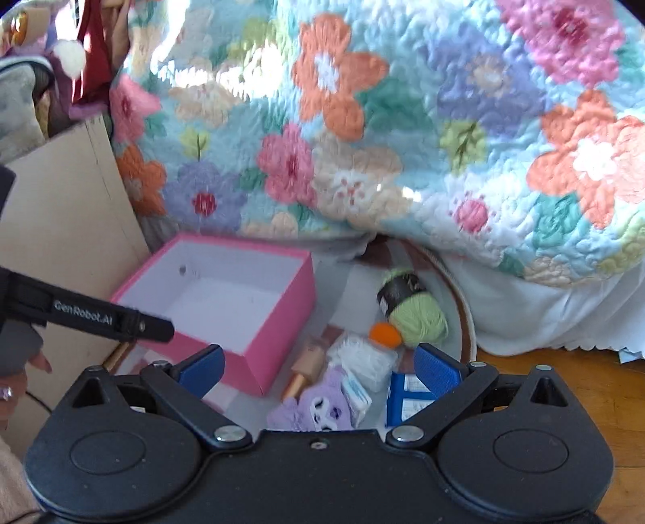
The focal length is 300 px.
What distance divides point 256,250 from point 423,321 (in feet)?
0.912

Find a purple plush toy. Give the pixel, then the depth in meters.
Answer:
(314, 406), 0.321 meters

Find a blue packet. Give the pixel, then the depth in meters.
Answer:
[405, 399], 0.346 meters

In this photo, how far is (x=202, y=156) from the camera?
0.452 m

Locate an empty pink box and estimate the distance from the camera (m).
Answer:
(282, 334), 0.397 m

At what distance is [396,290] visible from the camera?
0.408 m

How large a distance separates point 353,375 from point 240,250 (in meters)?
0.273

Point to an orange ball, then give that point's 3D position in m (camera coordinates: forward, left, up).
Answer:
(386, 334), at (0.403, -0.094, -0.077)

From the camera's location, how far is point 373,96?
10.91 inches

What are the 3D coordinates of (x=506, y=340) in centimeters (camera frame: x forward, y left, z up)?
(37.6, -27.8, -9.2)

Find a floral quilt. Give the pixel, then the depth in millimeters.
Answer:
(403, 121), 289 millimeters

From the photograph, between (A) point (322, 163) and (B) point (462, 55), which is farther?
(A) point (322, 163)

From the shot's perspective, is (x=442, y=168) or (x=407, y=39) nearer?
(x=407, y=39)

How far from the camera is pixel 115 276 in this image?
0.437 meters

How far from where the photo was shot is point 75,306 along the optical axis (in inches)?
4.51

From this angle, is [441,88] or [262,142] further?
[262,142]

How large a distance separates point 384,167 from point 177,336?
13.14 inches

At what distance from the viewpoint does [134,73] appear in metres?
0.392

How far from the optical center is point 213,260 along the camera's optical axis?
53.6cm

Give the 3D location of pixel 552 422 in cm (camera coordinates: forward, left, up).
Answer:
(4.9, -5.5, -3.4)

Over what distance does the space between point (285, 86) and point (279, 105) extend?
3.5 centimetres

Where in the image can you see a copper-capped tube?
(304,373)

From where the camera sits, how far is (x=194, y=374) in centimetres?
10.1
